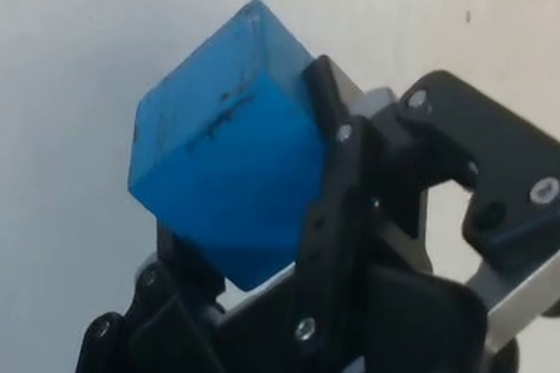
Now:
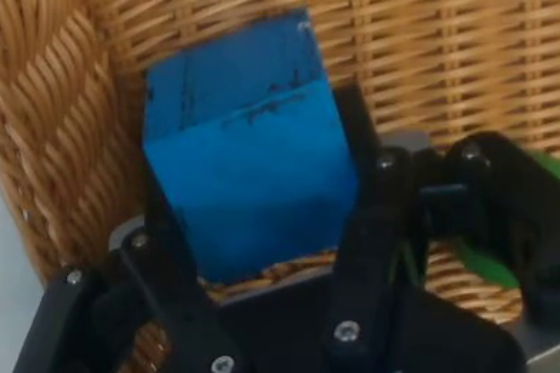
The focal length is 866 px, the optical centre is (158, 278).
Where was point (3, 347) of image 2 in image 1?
out of view
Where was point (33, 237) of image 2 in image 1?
out of view
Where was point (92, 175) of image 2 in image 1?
out of view
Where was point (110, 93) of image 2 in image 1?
out of view
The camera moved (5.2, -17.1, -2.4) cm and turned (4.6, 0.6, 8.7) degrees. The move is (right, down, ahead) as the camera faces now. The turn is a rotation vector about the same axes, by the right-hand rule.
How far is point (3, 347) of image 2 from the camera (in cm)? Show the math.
Same point in image 1: out of view, so can't triangulate
Depth: about 36.1 cm
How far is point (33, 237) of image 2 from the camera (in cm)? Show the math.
Same point in image 1: out of view, so can't triangulate
Depth: about 25.0 cm
